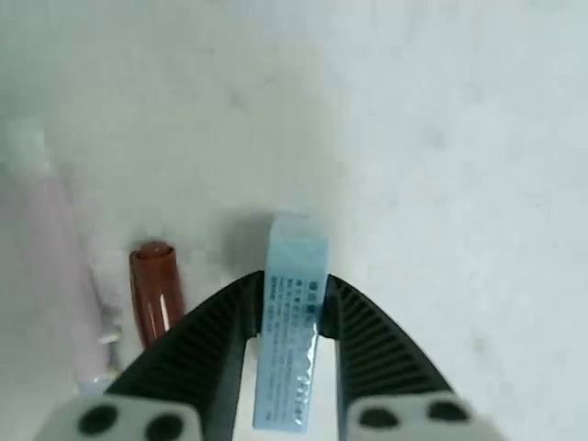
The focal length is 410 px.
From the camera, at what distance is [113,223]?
0.431 ft

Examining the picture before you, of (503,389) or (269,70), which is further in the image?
(503,389)

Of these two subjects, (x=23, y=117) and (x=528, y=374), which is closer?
(x=23, y=117)

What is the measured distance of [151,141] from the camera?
0.123 metres

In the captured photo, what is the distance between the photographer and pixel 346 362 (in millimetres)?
96

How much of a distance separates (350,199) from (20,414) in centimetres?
15.4

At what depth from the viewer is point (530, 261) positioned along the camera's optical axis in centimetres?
14.2

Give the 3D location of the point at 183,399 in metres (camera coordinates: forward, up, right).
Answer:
(0.082, -0.035, -0.023)

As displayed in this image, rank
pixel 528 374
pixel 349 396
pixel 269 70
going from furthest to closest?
pixel 528 374
pixel 269 70
pixel 349 396

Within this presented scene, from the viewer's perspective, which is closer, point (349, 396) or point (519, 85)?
point (349, 396)

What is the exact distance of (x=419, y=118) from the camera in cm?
12.3

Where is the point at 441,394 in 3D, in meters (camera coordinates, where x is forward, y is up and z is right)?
(0.082, -0.034, 0.027)

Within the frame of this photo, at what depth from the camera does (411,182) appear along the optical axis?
0.430 ft

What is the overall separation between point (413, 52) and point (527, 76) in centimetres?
3.4

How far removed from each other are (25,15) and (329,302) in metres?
0.116

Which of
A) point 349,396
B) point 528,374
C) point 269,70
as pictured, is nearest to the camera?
point 349,396

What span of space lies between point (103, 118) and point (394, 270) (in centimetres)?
10.3

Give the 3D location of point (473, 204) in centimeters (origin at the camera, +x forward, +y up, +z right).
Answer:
(13.4, 0.5, 5.5)

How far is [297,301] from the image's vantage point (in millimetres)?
121

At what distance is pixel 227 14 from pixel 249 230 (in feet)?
0.205

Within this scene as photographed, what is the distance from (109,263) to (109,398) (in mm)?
67

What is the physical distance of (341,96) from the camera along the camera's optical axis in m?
0.120

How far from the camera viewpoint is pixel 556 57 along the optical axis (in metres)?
0.119
